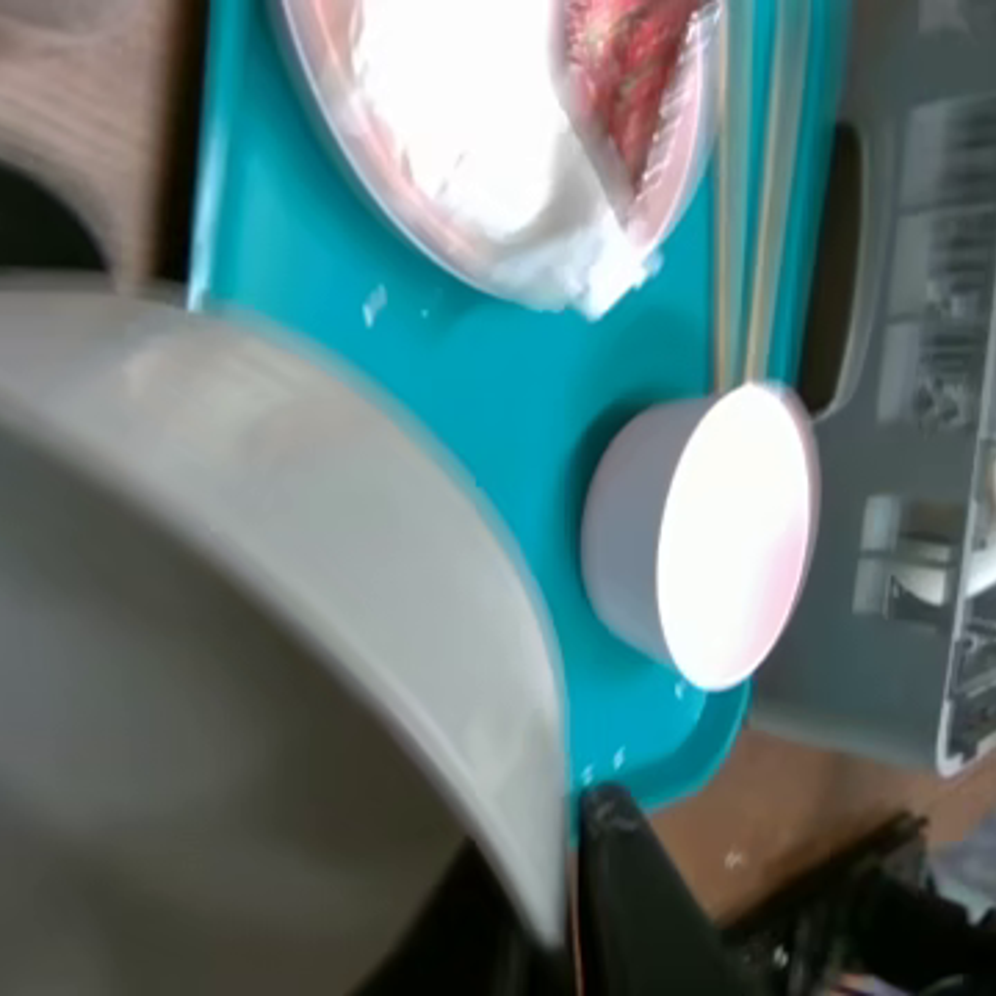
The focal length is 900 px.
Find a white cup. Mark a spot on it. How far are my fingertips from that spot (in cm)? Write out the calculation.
Where the fingertips would meet: at (558, 819), depth ≈ 9.5 cm
White cup: at (704, 488), depth ≈ 35.2 cm
Forward = object depth - fingertip depth = 35.2 - 9.5 = 25.7 cm
Right of the fingertips ≈ 5.4 cm
Down from the fingertips ≈ -3.9 cm
Straight-line distance = √(forward² + right² + down²) = √(25.7² + 5.4² + (-3.9)²) = 26.5 cm
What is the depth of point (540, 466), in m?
0.327
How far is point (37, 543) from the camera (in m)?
0.118
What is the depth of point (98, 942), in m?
0.122
